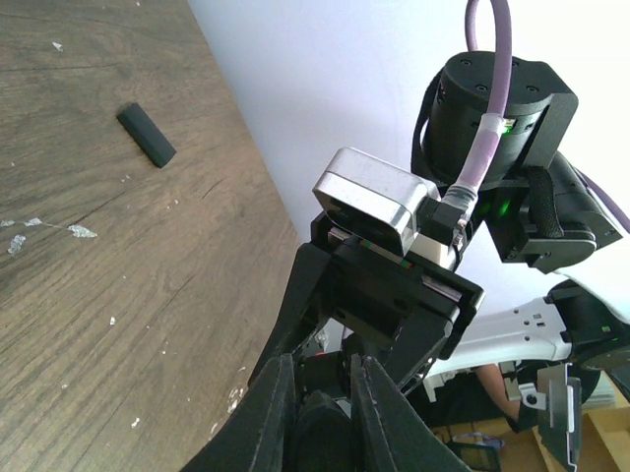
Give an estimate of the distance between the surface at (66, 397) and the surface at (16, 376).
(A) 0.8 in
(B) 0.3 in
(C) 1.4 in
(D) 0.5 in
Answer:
(C)
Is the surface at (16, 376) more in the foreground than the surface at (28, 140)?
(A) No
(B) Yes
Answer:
(B)
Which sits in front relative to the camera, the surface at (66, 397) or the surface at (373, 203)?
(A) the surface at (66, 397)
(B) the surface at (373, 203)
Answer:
(B)
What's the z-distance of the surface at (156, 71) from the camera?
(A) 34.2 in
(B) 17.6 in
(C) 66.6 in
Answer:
(B)
